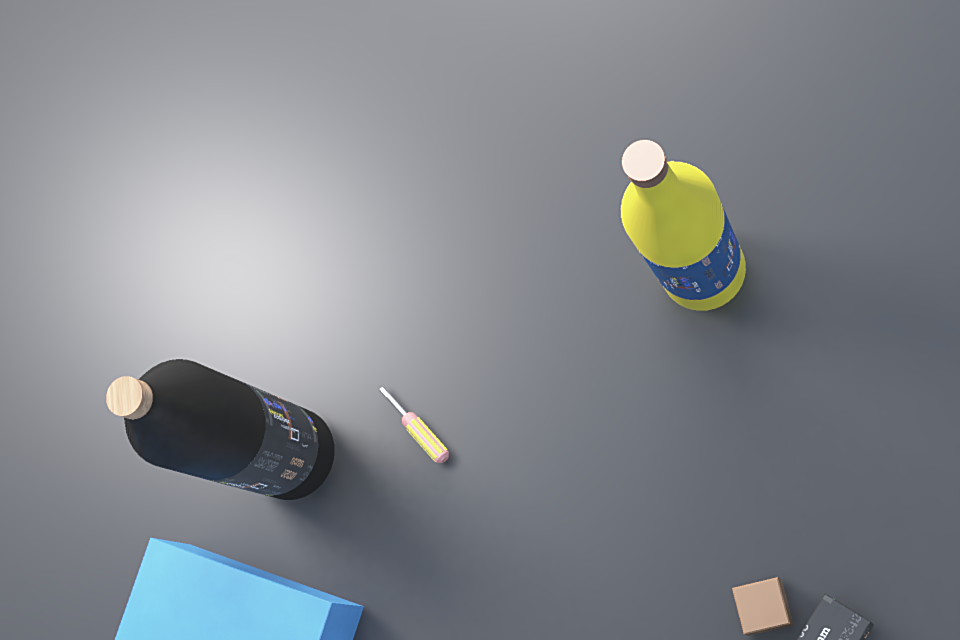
Of the screwdriver at <419, 431> and the bottle at <681, 228>, which is a longer way from the camera?
1) the bottle
2) the screwdriver
2
Quick one: depth of the cube at <762, 606>?
1) 4 ft
2) 2 ft
1
Is the spot at <130, 408> or is the spot at <308, 474> the farther one from the camera?
1) the spot at <130, 408>
2) the spot at <308, 474>
2
